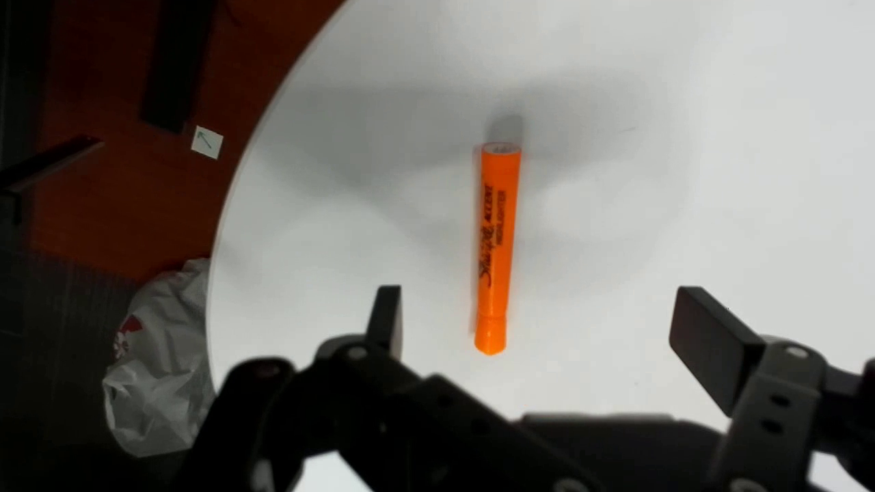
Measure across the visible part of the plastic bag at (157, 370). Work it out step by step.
Real span ≈ 32.9 cm
Edges: (153, 279), (161, 454)
Apparent span = √((161 - 153)² + (454 - 279)²) = 175 px
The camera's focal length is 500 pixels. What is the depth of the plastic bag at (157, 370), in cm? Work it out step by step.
Depth = focal length × real span / apparent span = 500 × 32.9 / 175 = 94.0 cm
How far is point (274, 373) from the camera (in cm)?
10.6
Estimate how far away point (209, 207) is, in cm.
98.3
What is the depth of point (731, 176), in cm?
25.1
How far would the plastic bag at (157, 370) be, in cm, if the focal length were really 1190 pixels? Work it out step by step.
Depth = focal length × real span / apparent span = 1190 × 32.9 / 175 = 223.7 cm
